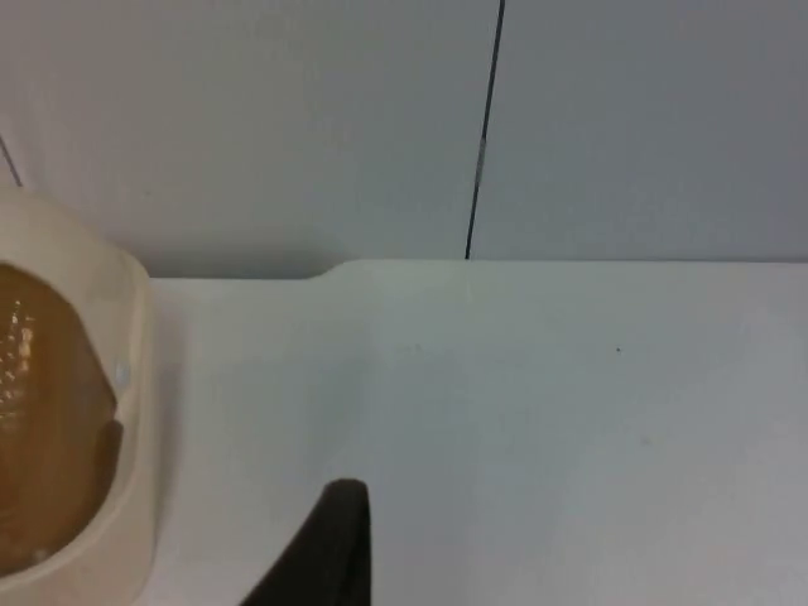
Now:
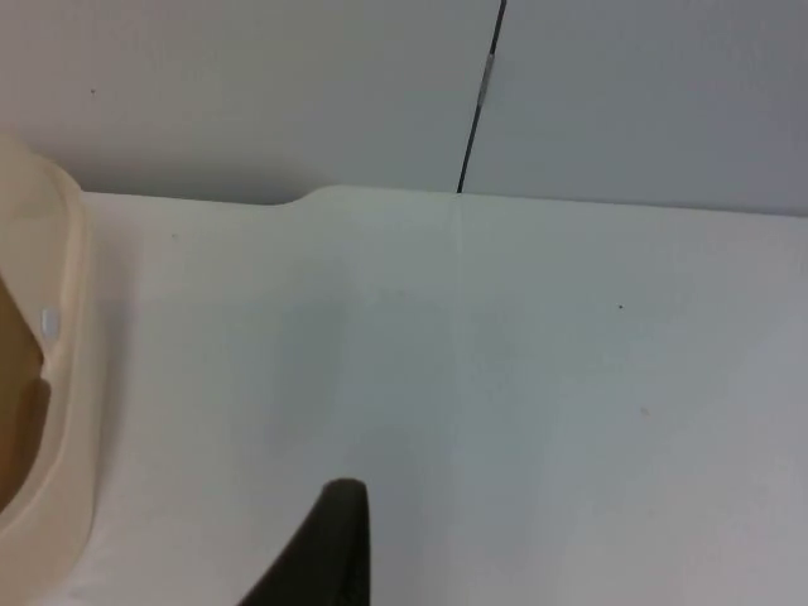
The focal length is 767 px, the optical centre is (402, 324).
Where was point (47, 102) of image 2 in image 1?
[110, 201]
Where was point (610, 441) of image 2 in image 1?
[613, 469]
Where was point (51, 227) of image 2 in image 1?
[121, 297]
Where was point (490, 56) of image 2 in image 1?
[482, 140]
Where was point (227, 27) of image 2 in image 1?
[261, 130]
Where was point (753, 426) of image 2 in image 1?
[745, 451]
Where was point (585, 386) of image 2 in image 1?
[588, 422]
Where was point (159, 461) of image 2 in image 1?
[211, 501]
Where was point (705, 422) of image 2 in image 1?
[700, 449]
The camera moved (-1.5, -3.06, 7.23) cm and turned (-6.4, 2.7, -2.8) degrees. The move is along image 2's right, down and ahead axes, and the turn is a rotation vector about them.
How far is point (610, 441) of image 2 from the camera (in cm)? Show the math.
In image 1: (613, 469)
Lens distortion: small
With the camera's turn undone = (613, 469) rotated by (6.4, -2.7, 2.8) degrees = (567, 390)
Disparity in y = 390 - 441 = -51 px
Pixels from centre = 390 - 324 = 66 px
Depth = (focal length · move down - pixels from centre · move ahead) / disparity = (767 · (-3.06) - 66 · 7.23) / (-51) = (-2347.02 - 477.18) / (-51) = -2824.2 / (-51) = 55.4 cm
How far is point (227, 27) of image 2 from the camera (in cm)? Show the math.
In image 1: (261, 130)
Lens distortion: small
With the camera's turn undone = (261, 130) rotated by (6.4, -2.7, 2.8) degrees = (230, 25)
Disparity in x = 230 - 227 = 3 px, too small to triangulate
Estimated depth ≈ 52.3 cm
